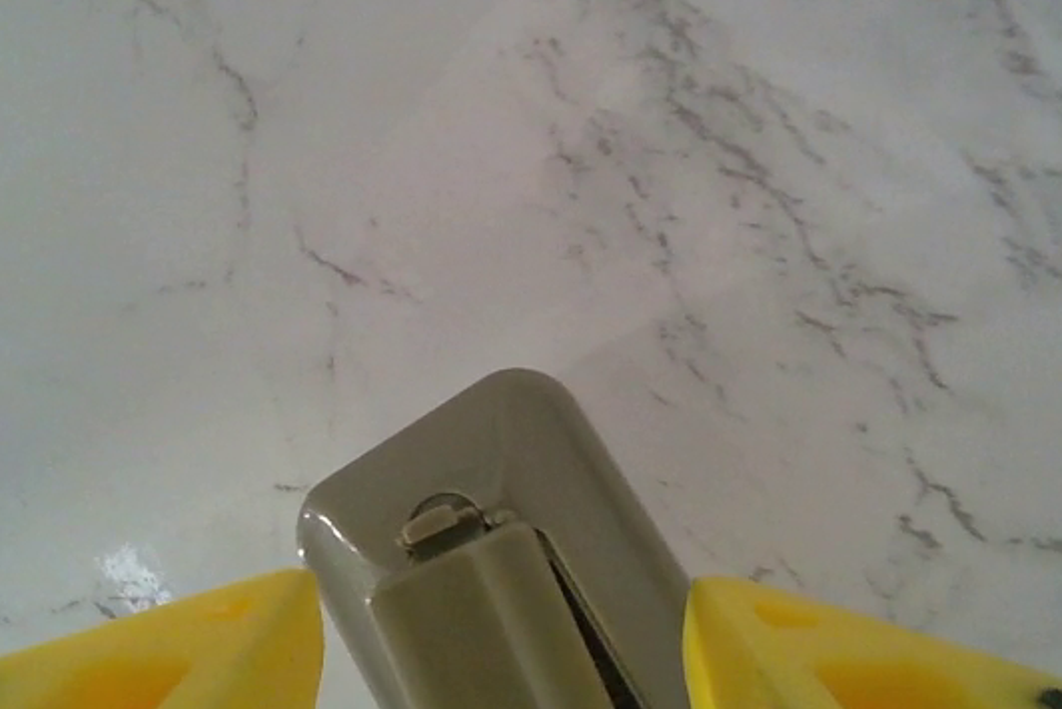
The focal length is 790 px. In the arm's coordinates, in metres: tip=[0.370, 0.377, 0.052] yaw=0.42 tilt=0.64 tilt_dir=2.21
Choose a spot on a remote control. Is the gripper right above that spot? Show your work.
Remote control: at (470, 492)
Where the gripper would land: (512, 601)
Gap right in the picture ≈ -0.007 m
Gap up in the picture ≈ 0.013 m
Picture right, in the arm's axes = (cos(yaw), sin(yaw)) = (cos(0.42), sin(0.42)) = (0.913, 0.408)
Picture up, in the arm's axes = (-sin(yaw), cos(yaw)) = (-0.408, 0.913)
Move = gap right · picture right + gap up · picture up = -0.007 · (0.913, 0.408) + 0.013 · (-0.408, 0.913) = (-0.012, 0.009) m
Target = tip + move = (0.370, 0.377) + (-0.012, 0.009) = (0.358, 0.386) m
Length of the move = √((-0.012)² + 0.009²) = 0.015 m
Lined up (within 0.02 m)? 0.015 < 0.02, so yes
